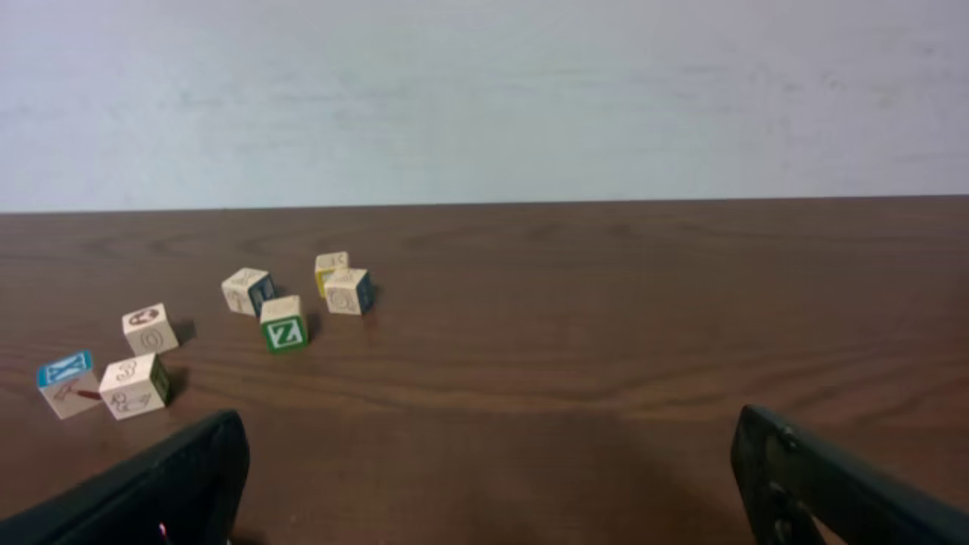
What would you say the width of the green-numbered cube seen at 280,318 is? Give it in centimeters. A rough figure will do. ~3 centimeters
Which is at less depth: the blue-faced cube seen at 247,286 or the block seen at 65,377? the block
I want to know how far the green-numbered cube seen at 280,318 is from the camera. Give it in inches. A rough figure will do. ~15 inches
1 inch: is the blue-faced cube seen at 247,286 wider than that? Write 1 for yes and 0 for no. 1
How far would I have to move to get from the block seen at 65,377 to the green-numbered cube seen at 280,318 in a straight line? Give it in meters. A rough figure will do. ~0.14 meters
